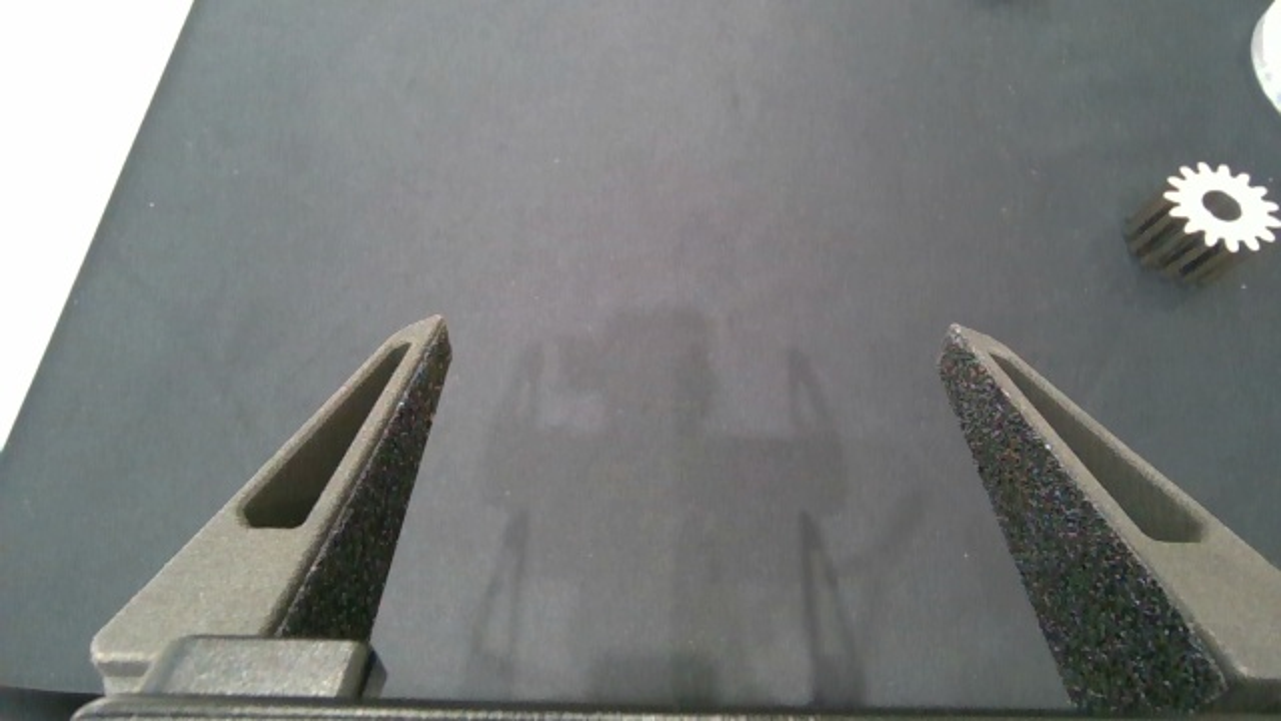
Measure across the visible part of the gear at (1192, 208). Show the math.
Physical size ≈ 4.1 cm
Edge pixels: (1172, 176), (1228, 266)
Size in the image = √((1228 - 1172)² + (266 - 176)²) = 106 px
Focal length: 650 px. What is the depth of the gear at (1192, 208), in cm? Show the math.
Distance from the camera = focal length · physical size / size in the image = 650 · 4.1 / 106 = 25.1 cm
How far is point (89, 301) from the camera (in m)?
0.265
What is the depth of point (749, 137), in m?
0.299
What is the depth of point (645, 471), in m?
0.238
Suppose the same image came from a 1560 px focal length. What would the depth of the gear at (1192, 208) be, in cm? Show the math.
Distance from the camera = focal length · physical size / size in the image = 1560 · 4.1 / 106 = 60.3 cm
